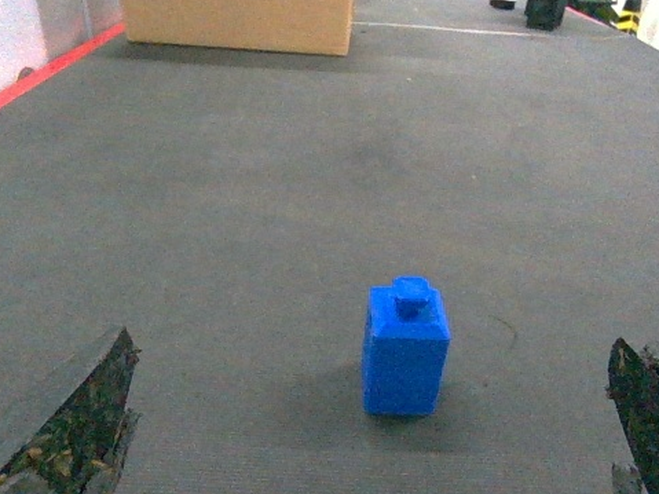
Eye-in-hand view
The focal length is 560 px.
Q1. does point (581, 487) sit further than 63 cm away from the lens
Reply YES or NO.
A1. NO.

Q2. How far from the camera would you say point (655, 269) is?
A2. About 51.7 cm.

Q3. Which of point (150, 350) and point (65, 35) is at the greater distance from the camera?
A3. Point (65, 35).

